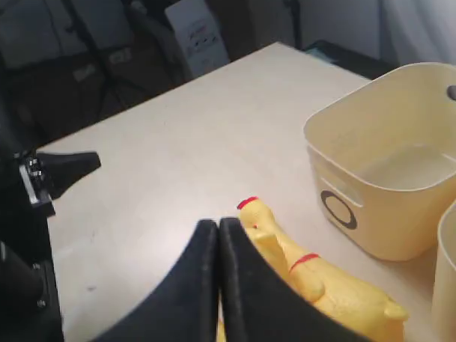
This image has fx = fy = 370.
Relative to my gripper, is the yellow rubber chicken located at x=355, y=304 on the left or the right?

Should be right.

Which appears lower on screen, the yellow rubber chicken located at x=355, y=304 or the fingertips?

In the image, the yellow rubber chicken located at x=355, y=304 appears lower than the fingertips.

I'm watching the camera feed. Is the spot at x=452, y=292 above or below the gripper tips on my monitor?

In the 2D image, the spot at x=452, y=292 is below the gripper tips.

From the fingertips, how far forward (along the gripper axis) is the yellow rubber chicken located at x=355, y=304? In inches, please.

6.8 inches or so.

